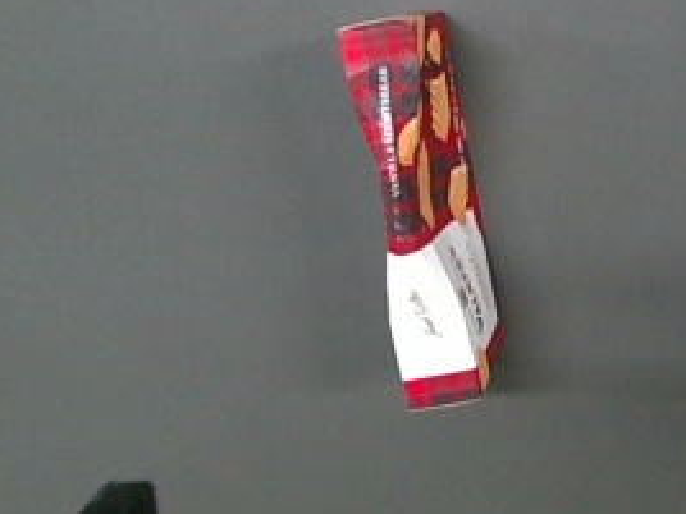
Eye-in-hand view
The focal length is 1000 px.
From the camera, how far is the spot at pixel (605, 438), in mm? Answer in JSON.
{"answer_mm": 634}
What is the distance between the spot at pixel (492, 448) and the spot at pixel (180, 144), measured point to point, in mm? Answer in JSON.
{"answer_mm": 279}
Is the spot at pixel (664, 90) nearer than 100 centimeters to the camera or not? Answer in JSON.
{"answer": true}
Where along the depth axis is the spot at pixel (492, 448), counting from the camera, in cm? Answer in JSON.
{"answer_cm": 65.2}
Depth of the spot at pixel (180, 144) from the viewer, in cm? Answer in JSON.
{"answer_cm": 64.6}
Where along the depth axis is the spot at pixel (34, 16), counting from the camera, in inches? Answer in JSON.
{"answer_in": 25.4}
